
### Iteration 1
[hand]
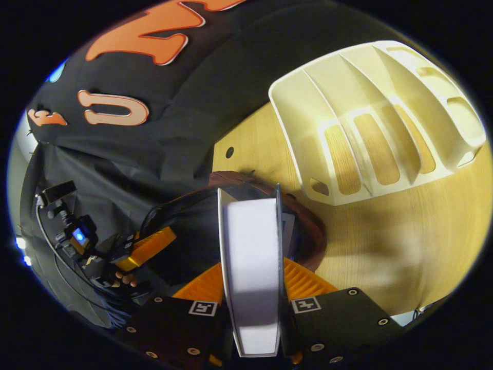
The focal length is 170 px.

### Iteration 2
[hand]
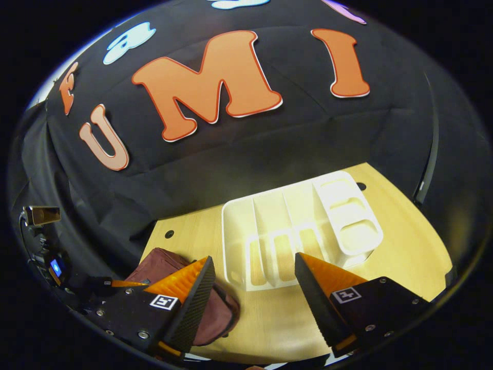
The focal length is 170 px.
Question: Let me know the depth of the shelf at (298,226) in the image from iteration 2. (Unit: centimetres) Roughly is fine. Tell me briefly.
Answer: The shelf at (298,226) in the image from iteration 2 sits about 47 cm away.

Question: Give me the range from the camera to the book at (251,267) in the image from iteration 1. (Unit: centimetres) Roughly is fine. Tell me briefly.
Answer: Roughly 9 cm from the viewpoint.

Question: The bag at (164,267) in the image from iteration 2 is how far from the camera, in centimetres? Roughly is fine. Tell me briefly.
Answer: About 40 cm from the camera.

